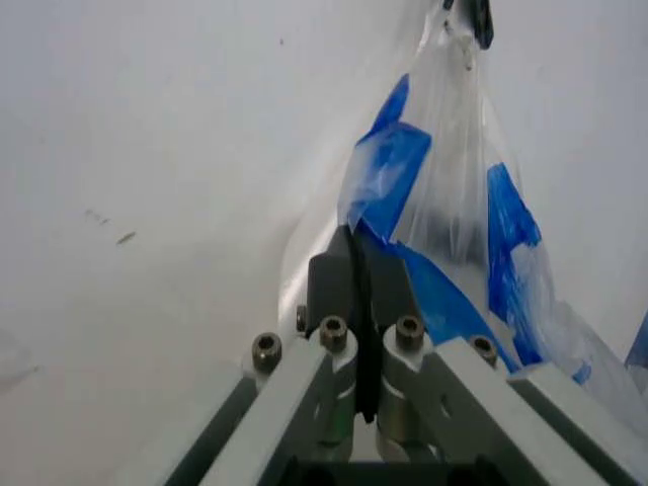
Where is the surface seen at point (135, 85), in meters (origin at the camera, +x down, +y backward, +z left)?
(-0.074, -0.202, 0.116)

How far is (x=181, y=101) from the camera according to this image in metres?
0.21

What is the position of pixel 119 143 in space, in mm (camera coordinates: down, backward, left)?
(-49, -209, 129)

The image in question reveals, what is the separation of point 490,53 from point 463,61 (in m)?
0.04

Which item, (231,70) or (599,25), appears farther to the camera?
(599,25)

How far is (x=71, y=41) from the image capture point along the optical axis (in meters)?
0.18

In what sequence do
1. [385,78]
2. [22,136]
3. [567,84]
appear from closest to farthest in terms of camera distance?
[22,136] < [385,78] < [567,84]

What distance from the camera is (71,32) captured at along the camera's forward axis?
0.604 ft

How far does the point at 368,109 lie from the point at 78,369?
0.27 m

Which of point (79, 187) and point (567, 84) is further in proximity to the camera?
point (567, 84)

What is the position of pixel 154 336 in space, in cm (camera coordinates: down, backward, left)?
(5.4, -25.9, 13.2)

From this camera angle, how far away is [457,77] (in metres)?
0.26

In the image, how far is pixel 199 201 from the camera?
9.39 inches

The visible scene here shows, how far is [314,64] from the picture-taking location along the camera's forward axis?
235mm

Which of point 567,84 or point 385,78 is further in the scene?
point 567,84

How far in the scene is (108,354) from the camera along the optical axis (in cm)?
25.0

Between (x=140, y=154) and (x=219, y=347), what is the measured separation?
0.435 ft

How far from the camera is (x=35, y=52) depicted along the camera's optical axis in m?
0.18

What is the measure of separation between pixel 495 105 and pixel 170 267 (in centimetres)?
30.1

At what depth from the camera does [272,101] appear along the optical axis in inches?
9.21

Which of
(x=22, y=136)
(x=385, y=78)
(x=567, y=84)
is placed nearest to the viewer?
(x=22, y=136)

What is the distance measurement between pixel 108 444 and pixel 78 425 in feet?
0.09

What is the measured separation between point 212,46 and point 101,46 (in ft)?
0.20
